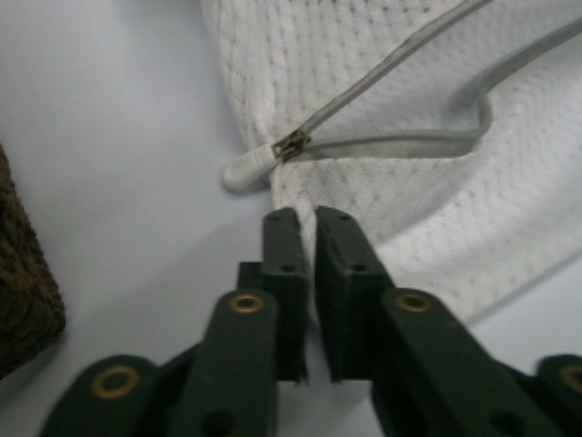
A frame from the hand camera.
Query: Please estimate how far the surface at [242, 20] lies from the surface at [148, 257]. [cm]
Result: Approx. 7.9 centimeters.
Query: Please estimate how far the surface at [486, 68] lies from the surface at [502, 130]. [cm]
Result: Approx. 3.1 centimeters.
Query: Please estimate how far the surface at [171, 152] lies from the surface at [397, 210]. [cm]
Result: Approx. 7.6 centimeters.
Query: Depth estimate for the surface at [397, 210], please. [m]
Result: Approx. 0.111 meters.
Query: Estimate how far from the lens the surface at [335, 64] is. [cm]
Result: Approx. 12.5 centimeters.
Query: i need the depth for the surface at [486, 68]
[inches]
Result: Approx. 5.9 inches.
